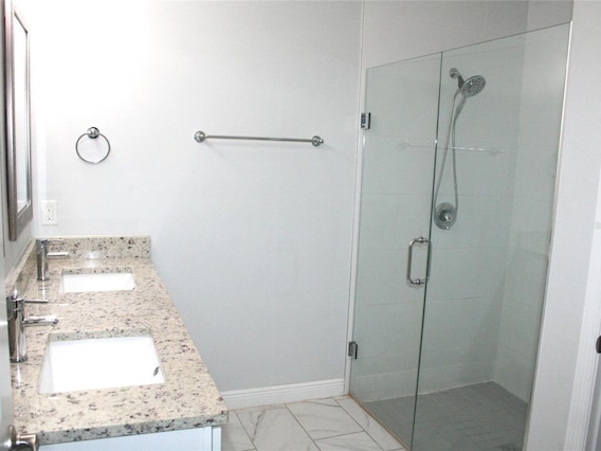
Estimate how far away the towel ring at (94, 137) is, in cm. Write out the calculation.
Endpoints: (79, 135), (105, 160)
Actual size ≈ 16.9 cm
Size in pixels = √((105 - 79)² + (160 - 135)²) = 36 px
Focal length ≈ 540 px
Distance from the camera = focal length · actual size / size in pixels = 540 · 16.9 / 36 = 253.5 cm
